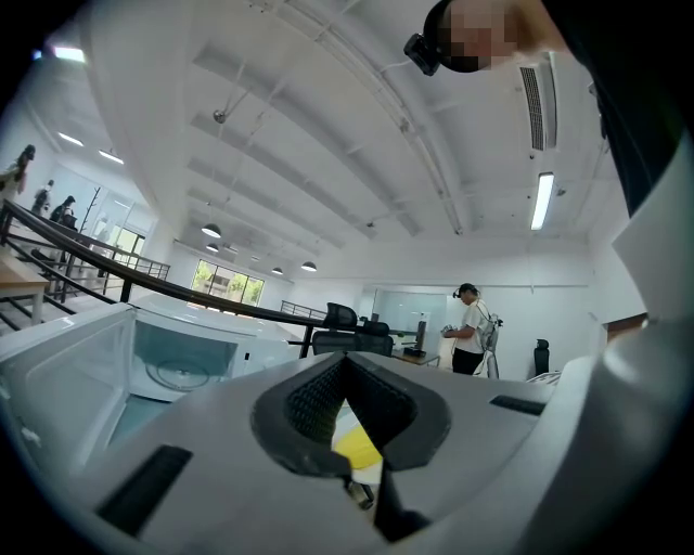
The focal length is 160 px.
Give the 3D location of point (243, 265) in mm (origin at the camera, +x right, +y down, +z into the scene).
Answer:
(-3761, -324, 5465)

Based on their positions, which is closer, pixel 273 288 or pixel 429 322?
pixel 429 322

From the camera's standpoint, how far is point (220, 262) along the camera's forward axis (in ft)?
16.641

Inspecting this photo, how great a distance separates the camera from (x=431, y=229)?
150.04 inches

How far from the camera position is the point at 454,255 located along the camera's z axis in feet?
11.087

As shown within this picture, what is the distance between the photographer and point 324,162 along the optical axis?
2797 mm

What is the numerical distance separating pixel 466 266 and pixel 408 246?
1.602 metres

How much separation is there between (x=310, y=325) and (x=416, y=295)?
4.390 m

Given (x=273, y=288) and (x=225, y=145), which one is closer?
(x=225, y=145)

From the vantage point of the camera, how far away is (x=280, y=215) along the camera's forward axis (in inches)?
171.90

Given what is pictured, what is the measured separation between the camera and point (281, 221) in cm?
486.4

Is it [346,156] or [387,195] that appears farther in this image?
[387,195]

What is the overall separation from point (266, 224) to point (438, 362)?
6.728 meters

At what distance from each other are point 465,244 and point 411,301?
95.81 inches

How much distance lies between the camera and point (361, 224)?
14.589ft

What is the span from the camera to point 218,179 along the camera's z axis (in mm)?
3148

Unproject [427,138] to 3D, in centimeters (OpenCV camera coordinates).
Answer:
(105.4, -174.9, 162.1)

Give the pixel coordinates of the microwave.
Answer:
(179, 359)
